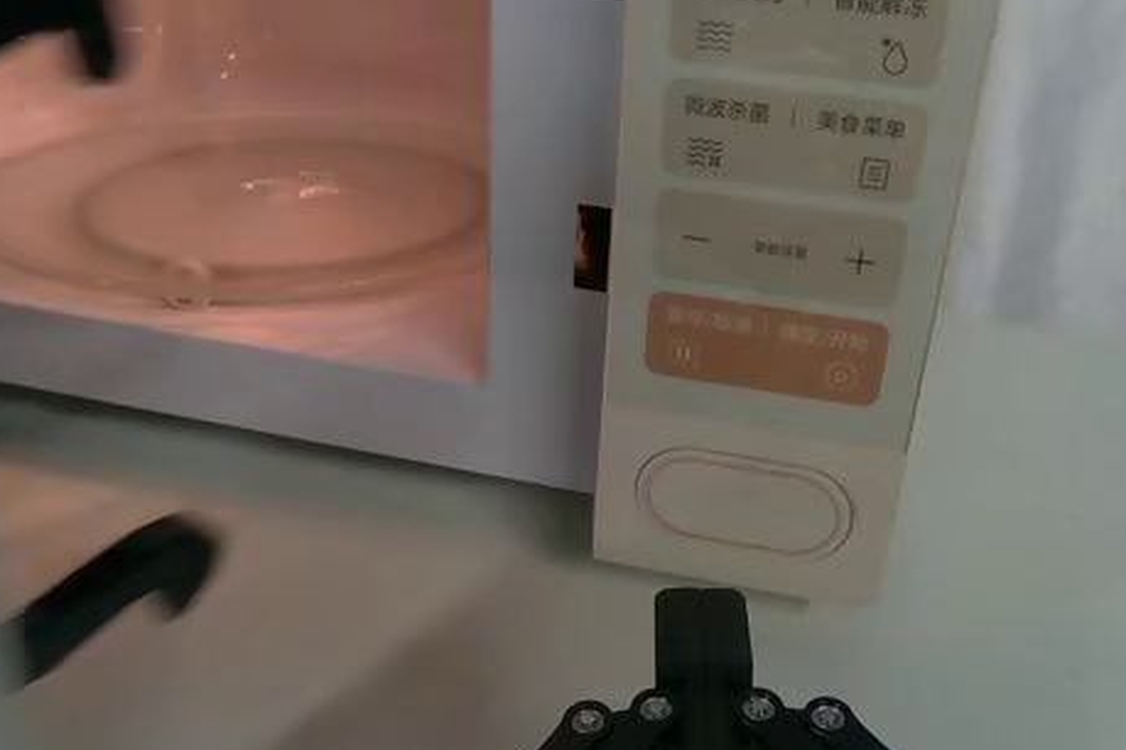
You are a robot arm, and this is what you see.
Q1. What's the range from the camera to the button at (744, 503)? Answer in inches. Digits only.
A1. 10.2

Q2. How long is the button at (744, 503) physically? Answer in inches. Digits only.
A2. 2.3

